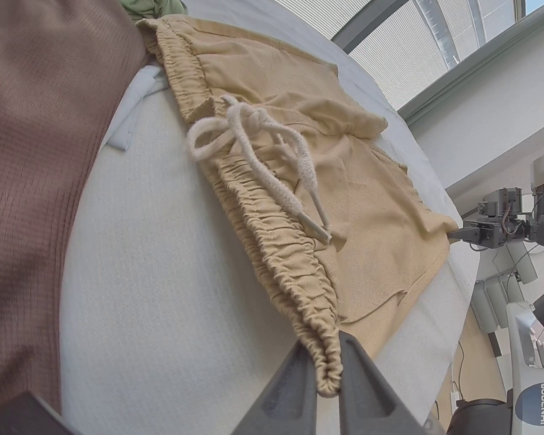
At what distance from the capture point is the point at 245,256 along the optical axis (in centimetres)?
13.5

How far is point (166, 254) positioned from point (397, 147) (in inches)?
23.72

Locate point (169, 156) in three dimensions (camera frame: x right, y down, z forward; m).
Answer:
(-0.068, -0.040, 0.139)

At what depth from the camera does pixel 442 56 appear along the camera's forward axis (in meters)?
1.216

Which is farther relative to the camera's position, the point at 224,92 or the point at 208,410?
the point at 224,92

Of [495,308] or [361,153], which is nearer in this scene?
[361,153]

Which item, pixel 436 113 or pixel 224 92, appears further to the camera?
pixel 436 113

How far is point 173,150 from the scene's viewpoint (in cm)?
14.3

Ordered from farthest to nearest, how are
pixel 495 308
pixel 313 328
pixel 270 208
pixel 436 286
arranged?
pixel 495 308 → pixel 436 286 → pixel 270 208 → pixel 313 328

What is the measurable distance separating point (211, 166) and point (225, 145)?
1.4cm

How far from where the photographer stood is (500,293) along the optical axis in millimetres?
1308

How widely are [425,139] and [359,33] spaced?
1.258 metres

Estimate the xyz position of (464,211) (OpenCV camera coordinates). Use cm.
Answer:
(221.2, -8.8, 189.5)

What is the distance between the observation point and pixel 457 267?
0.390 m

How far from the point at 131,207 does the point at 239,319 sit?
0.083 m

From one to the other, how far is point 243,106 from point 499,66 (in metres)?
2.579

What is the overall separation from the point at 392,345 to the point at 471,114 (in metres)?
2.326

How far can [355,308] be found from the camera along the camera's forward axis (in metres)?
0.149

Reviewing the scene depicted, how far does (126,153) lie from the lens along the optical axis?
0.401 feet

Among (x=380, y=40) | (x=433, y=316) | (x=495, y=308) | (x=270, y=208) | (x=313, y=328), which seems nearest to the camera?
(x=313, y=328)

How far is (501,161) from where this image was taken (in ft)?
4.294

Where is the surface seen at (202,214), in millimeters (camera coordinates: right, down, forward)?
(-42, -2, 133)

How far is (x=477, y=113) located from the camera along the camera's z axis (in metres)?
1.291
